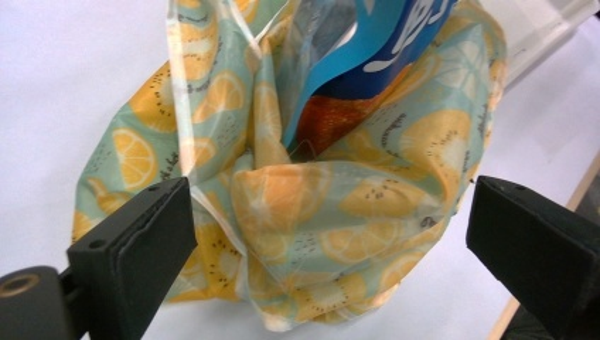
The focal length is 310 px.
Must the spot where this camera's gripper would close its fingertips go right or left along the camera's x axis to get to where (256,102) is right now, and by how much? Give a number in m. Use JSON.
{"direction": "left", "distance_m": 0.029}

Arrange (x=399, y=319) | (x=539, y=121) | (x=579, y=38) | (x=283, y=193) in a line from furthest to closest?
(x=579, y=38)
(x=539, y=121)
(x=399, y=319)
(x=283, y=193)

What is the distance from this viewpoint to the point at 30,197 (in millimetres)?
173

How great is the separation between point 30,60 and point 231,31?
0.536ft

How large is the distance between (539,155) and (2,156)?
1.461 feet

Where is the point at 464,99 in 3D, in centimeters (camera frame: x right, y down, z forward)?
(6.8, -2.9, 12.7)

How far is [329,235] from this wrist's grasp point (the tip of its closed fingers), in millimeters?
18

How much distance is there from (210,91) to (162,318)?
0.126 m

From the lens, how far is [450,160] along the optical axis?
10.9 centimetres

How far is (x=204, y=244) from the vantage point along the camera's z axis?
0.148 m

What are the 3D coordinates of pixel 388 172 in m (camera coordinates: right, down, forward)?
(0.033, 0.001, 0.117)

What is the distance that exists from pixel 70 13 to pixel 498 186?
0.943ft

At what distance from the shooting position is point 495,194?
0.077m

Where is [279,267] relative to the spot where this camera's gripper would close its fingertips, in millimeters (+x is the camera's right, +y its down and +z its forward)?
(-18, 30, 6)

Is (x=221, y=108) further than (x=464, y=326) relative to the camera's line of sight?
No

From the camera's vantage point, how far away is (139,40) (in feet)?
0.757

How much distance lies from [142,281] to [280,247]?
5.9 cm

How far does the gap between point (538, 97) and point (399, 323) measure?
0.316 metres

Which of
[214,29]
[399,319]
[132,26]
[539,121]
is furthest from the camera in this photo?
[539,121]

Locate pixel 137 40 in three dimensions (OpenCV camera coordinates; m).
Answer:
(-0.123, -0.098, 0.230)

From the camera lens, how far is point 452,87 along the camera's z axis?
12.8 cm

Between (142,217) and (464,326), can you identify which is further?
(464,326)

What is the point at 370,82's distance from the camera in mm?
119

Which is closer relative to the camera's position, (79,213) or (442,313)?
(79,213)

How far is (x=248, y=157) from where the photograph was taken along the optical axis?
143 mm

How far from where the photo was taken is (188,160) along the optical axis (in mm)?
123

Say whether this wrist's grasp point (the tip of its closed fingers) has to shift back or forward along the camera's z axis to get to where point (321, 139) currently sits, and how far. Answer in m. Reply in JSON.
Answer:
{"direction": "forward", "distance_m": 0.038}
